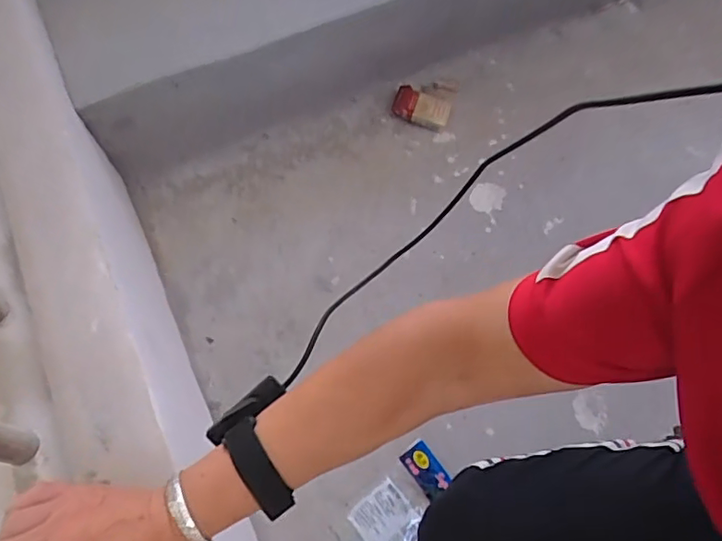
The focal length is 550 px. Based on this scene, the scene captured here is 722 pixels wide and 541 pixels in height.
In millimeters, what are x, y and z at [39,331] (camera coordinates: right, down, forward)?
(-297, 57, 504)

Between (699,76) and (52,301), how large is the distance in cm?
133.4

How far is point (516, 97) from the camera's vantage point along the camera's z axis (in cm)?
101.0

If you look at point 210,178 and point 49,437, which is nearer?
point 49,437

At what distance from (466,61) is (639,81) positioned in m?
0.408

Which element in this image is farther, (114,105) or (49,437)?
(114,105)

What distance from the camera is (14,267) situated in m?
0.501

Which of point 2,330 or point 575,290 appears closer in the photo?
point 575,290

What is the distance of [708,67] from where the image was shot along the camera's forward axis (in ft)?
3.968

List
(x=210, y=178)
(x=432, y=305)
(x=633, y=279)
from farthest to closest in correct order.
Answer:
(x=210, y=178) > (x=432, y=305) > (x=633, y=279)

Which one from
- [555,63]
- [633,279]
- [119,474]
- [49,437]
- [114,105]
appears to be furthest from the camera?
[555,63]

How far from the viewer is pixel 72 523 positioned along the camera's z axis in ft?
1.184

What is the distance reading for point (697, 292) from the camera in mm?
233

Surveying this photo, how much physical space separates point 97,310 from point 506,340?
40.8 centimetres

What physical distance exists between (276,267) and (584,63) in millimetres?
736

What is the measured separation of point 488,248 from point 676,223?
2.005 feet

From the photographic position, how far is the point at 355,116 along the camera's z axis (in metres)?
0.936

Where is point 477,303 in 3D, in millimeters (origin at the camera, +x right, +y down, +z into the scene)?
(76, 21, 358)

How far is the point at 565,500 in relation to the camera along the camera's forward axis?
48.9 cm

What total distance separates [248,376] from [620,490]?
1.583ft

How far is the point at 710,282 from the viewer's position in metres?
0.230

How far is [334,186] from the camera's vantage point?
2.929 feet

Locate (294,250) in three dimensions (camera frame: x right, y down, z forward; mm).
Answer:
(-103, -31, 849)
